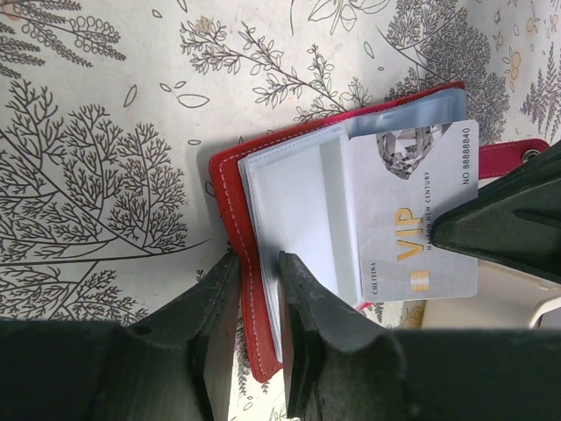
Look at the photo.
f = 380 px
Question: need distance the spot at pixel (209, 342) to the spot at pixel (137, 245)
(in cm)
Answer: 7.0 centimeters.

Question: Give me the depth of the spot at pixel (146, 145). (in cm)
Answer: 12.2 centimeters.

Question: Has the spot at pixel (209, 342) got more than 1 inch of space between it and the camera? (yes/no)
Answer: Yes.

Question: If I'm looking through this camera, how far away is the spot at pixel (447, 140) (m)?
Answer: 0.161 meters.

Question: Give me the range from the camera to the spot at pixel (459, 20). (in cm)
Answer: 20.2 centimeters.

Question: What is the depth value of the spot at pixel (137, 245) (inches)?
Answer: 5.0 inches.

